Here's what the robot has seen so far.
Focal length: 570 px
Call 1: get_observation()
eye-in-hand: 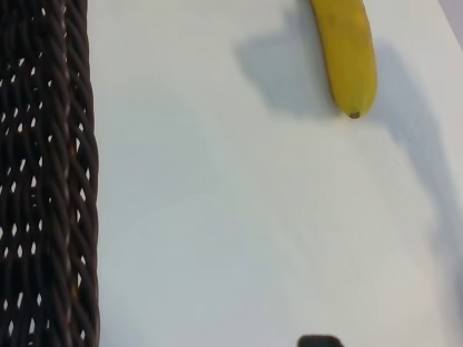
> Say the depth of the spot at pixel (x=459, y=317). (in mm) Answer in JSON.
{"estimate_mm": 443}
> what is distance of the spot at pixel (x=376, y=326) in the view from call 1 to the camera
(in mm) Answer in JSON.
{"estimate_mm": 372}
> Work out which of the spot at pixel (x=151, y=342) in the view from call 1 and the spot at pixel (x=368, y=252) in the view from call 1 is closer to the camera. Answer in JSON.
{"estimate": "spot at pixel (x=151, y=342) in the view from call 1"}
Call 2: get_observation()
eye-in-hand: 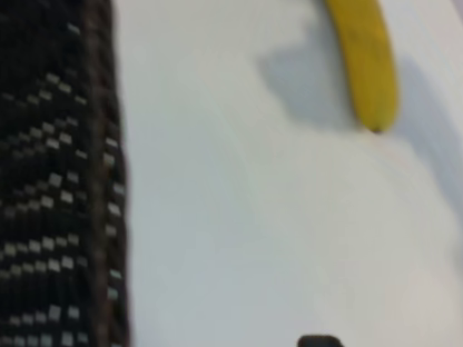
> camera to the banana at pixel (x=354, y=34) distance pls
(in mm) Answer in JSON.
{"estimate_mm": 385}
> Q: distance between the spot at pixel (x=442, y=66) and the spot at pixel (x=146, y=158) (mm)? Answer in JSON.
{"estimate_mm": 382}
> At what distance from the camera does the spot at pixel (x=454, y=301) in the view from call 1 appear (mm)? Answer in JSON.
{"estimate_mm": 444}
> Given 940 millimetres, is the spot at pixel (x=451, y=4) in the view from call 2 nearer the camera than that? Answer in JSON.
{"estimate": true}
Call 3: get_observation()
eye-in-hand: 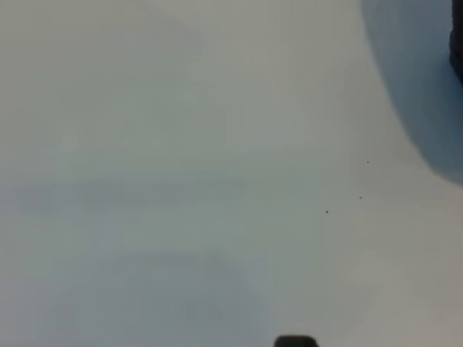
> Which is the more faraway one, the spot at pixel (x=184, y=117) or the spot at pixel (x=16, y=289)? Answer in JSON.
{"estimate": "spot at pixel (x=184, y=117)"}
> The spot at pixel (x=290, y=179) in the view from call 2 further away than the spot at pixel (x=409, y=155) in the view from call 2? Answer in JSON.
{"estimate": false}
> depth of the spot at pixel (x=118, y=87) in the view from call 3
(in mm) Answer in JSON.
{"estimate_mm": 343}
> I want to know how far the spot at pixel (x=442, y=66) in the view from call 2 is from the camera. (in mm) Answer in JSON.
{"estimate_mm": 544}
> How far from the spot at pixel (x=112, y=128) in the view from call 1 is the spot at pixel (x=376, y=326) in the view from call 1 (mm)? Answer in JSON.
{"estimate_mm": 215}
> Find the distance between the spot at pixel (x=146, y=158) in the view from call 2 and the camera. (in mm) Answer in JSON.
{"estimate_mm": 255}
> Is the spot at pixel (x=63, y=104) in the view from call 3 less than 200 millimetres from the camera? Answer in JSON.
{"estimate": false}
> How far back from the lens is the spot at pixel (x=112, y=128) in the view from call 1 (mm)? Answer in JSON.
{"estimate_mm": 274}
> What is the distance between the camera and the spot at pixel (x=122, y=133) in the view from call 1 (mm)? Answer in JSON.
{"estimate_mm": 277}
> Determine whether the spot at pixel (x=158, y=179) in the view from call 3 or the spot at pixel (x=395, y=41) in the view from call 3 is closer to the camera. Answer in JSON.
{"estimate": "spot at pixel (x=158, y=179) in the view from call 3"}
